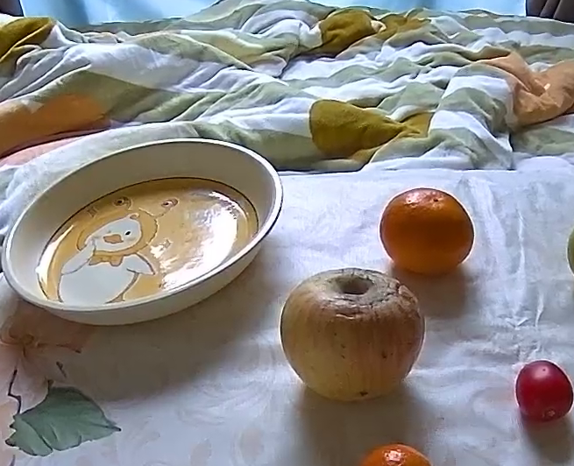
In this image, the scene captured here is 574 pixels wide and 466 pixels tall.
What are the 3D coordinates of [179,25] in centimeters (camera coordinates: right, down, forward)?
(-23.1, -44.7, 133.4)

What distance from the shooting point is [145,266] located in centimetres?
43.0

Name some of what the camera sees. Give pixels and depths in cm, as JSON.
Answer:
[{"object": "rumpled flowered quilt", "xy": [199, 77], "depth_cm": 105.3}, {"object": "yellow apple", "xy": [351, 335], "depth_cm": 29.4}]

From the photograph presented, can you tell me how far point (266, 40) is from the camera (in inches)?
47.05

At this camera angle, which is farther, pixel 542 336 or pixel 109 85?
pixel 109 85

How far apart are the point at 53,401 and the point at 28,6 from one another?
5.002 feet

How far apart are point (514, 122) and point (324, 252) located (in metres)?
0.609

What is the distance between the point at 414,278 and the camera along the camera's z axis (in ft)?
1.316

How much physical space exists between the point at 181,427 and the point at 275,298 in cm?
10.7

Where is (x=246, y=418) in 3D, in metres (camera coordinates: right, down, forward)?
(-0.022, 0.095, 0.327)

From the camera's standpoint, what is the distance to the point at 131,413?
0.338 m

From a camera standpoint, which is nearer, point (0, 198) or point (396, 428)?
point (396, 428)

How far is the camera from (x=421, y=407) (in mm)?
321

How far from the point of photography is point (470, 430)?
0.306 metres

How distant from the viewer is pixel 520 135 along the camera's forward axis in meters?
0.925

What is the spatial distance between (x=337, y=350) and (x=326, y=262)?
0.434 feet

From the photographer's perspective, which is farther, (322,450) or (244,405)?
(244,405)

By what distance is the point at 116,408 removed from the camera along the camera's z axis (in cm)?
34.1
